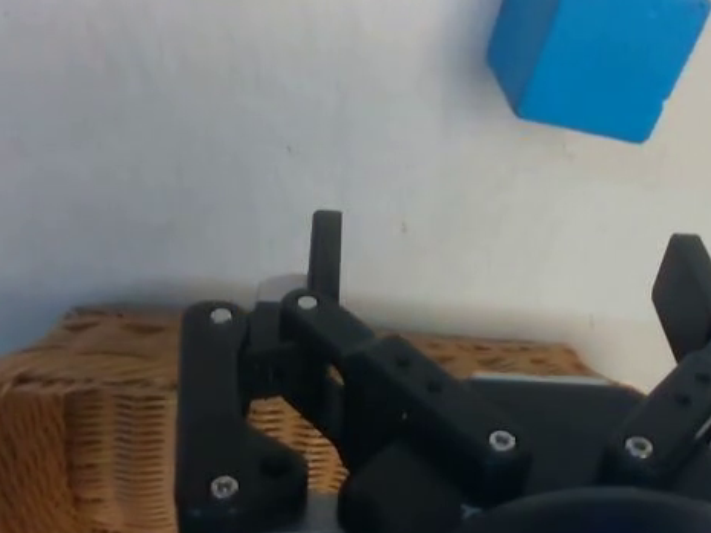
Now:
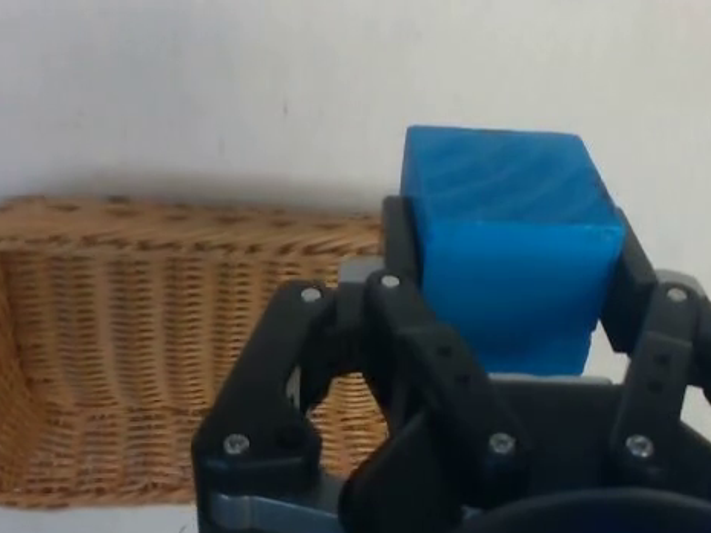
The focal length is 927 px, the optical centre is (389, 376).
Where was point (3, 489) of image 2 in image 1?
out of view
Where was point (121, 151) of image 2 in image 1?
[211, 265]
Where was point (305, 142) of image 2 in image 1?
[420, 265]
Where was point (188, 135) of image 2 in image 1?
[290, 251]
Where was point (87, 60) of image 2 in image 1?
[186, 167]
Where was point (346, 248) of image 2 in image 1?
hidden
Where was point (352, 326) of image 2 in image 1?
moved
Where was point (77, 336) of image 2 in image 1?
[136, 457]
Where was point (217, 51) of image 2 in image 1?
[337, 165]
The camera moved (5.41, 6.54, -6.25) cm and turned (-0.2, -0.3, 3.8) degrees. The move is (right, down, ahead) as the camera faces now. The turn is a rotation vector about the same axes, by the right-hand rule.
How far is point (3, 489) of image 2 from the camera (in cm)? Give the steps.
In image 1: out of view, so can't triangulate
Estimated depth ≈ 50.7 cm
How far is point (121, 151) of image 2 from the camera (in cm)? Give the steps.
In image 1: (211, 265)
Lens distortion: small
Corrected for the turn = (211, 265) rotated by (0.2, 0.3, -3.8) degrees = (209, 274)
Disparity in y = 274 - 151 = 123 px
Pixels from centre = 274 - 376 = -102 px
Depth = (focal length * move down - pixels from centre * move ahead) / disparity = (927 * 6.54 - (-102) * (-6.25)) / 123 = (6062.58 - 637.5) / 123 = 5425.08 / 123 = 44.1 cm
